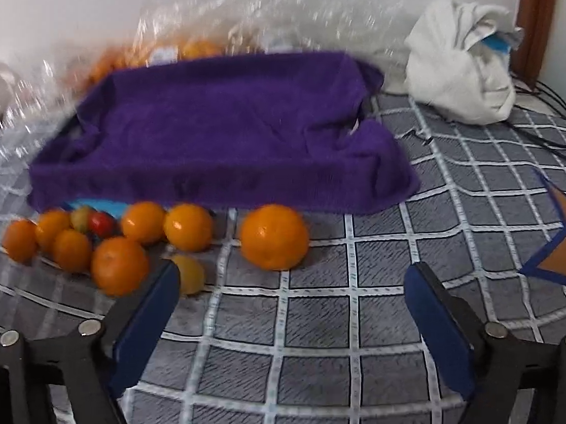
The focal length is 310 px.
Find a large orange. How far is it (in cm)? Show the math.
Location: (275, 238)
Endpoints: (240, 237), (309, 237)
Span in the image = 309 - 240 = 69 px
Real span ≈ 4.2 cm
Distance = focal length * real span / span in the image = 310 * 4.2 / 69 = 18.9 cm
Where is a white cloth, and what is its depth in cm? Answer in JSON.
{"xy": [455, 73], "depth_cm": 26.7}
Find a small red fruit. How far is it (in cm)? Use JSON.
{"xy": [100, 222], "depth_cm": 20.8}
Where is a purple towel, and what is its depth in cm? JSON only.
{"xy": [252, 130], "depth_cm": 29.7}
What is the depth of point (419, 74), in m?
0.31
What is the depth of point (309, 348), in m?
0.15
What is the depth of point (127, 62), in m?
0.44
